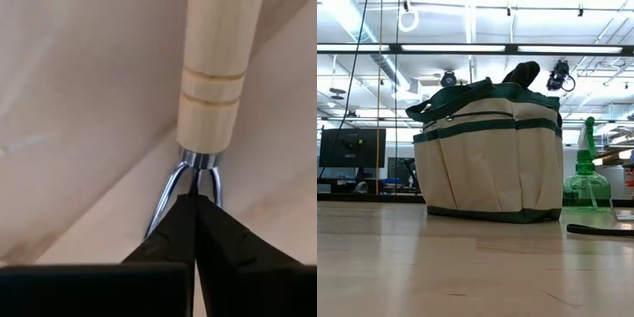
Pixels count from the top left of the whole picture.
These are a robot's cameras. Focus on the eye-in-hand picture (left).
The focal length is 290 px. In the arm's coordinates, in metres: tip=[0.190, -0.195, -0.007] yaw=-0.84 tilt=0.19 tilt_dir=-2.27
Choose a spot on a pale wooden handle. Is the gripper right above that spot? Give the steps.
Pale wooden handle: at (214, 75)
Where the gripper would land: (190, 185)
Gap right in the picture ≈ 0.003 m
Gap up in the picture ≈ 0.053 m
Picture right, in the arm's axes = (cos(yaw), sin(yaw)) = (cos(-0.84), sin(-0.84)) = (0.667, -0.745)
Picture up, in the arm's axes = (-sin(yaw), cos(yaw)) = (0.745, 0.667)
Move = gap right × picture right + gap up × picture up = 0.003 × (0.667, -0.745) + 0.053 × (0.745, 0.667) = (0.041, 0.033) m
Goal = tip + move = (0.190, -0.195) + (0.041, 0.033) = (0.231, -0.162) m
Distance to move = √(0.041² + 0.033²) = 0.053 m
Lined up (within 0.02 m)? 0.053 ≥ 0.02, so no
